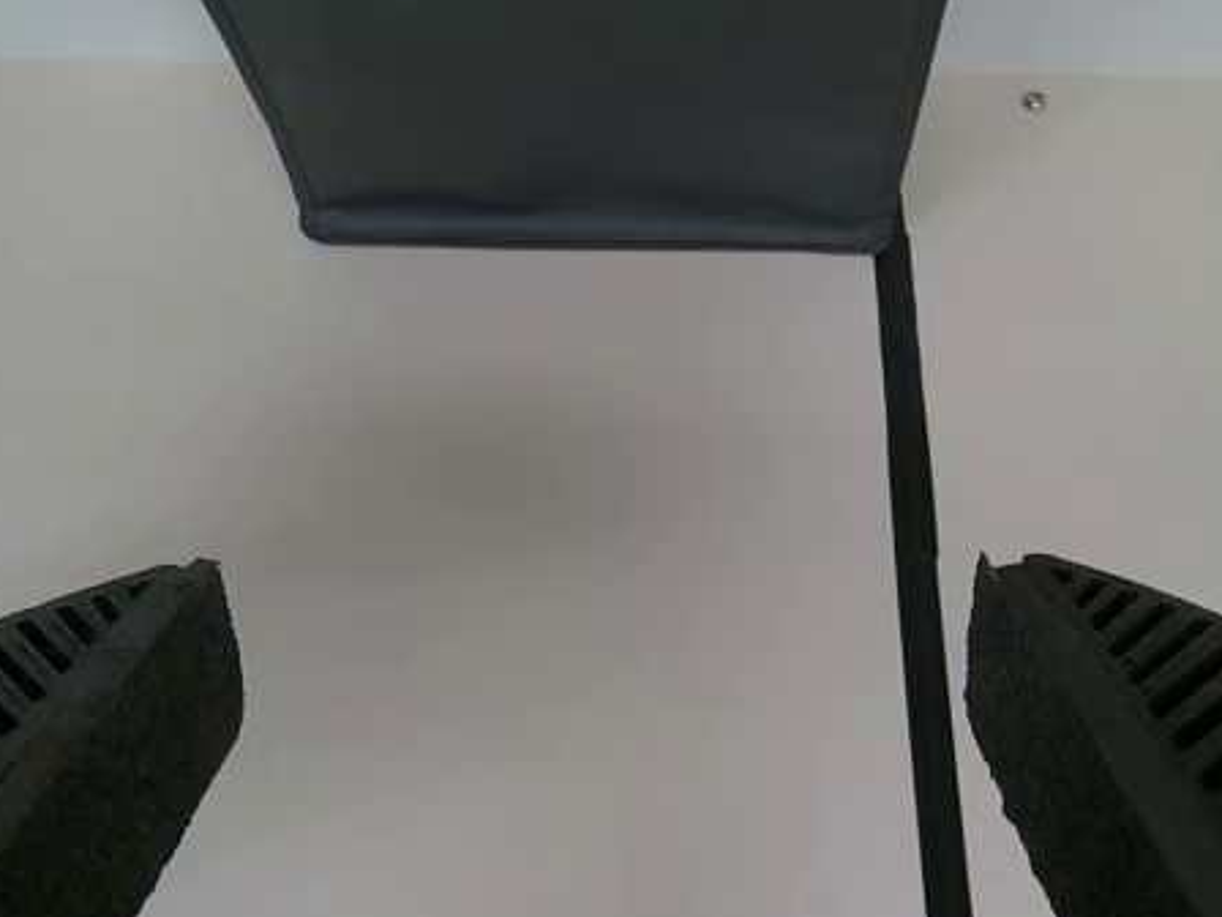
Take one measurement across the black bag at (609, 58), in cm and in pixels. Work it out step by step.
Actual size: about 28.6 cm
Opposite edges: (235, 58), (928, 58)
Size in the image = 928 - 235 = 693 px
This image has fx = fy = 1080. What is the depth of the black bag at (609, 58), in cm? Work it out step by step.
Depth = focal length * actual size / size in the image = 1080 * 28.6 / 693 = 44.6 cm
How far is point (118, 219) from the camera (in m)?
0.54
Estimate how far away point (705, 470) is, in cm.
48.5
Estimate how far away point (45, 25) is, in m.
0.57
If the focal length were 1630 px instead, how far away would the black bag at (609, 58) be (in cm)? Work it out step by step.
Depth = focal length * actual size / size in the image = 1630 * 28.6 / 693 = 67.3 cm
